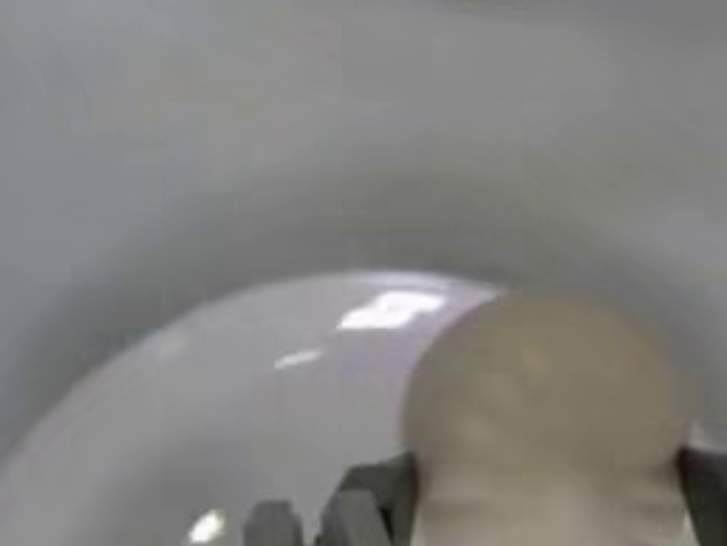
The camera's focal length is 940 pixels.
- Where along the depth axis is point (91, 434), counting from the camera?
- approximately 14.1 inches
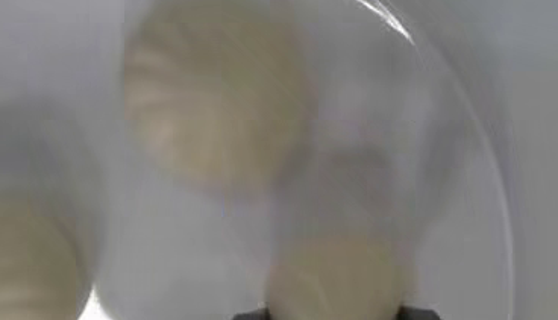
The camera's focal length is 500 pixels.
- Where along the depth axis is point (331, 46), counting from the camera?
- approximately 9.3 inches
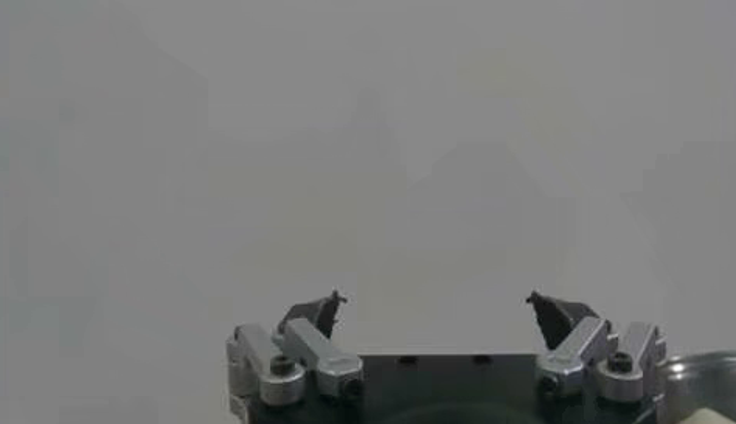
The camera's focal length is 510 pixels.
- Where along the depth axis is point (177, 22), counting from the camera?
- approximately 22.2 inches
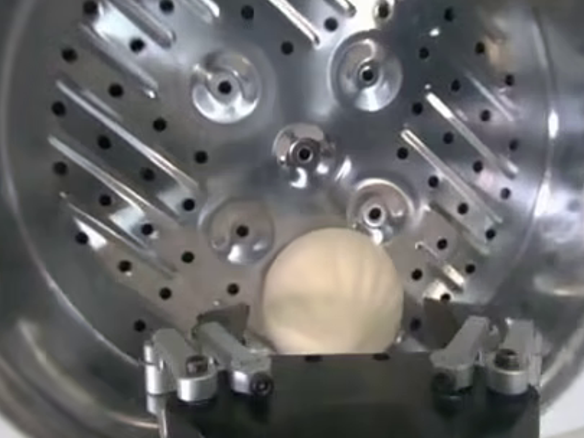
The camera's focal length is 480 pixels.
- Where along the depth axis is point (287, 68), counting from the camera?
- approximately 9.3 inches
